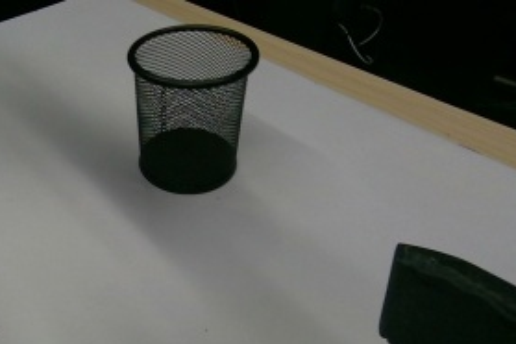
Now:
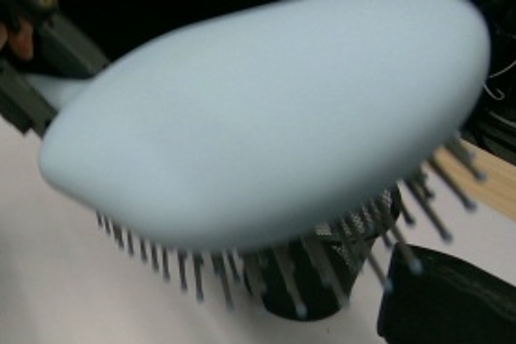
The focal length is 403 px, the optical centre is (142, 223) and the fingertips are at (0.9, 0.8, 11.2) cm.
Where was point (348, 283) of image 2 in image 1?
[232, 155]
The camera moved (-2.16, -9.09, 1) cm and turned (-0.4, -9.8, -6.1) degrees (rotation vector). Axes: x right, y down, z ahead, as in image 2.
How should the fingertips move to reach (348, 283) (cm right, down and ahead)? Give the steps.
In image 1: (232, 155)
Lens distortion: small
Corrected for the turn = (232, 155) rotated by (0.4, 9.8, 6.1) degrees = (316, 162)
Shift in y = 162 - 283 = -121 px
Pixels from centre = 162 - 223 = -61 px
Depth = (focal length * move down - pixels from centre * move ahead) / shift = (403 * (-9.09) - (-61) * 1) / (-121) = (-3663.27 - (-61)) / (-121) = -3602.27 / (-121) = 29.8 cm
Right of the camera ~ 15.4 cm
Down from the camera ~ 4.5 cm
From the fingertips = (right, down, depth) - fingertips = (15.4, 4.5, 29.8) - (0.9, 0.8, 11.2) = (14.5, 3.7, 18.6) cm
Between the fingers? no
